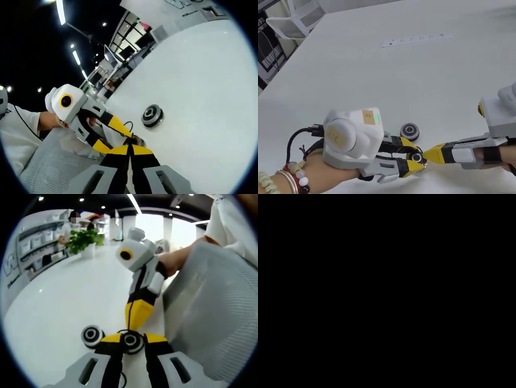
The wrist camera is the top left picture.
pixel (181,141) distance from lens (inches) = 3.6
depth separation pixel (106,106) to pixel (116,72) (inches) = 6.9
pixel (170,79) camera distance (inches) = 8.0
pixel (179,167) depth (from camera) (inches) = 2.6
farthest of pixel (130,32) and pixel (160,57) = pixel (130,32)
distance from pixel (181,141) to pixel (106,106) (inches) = 19.4
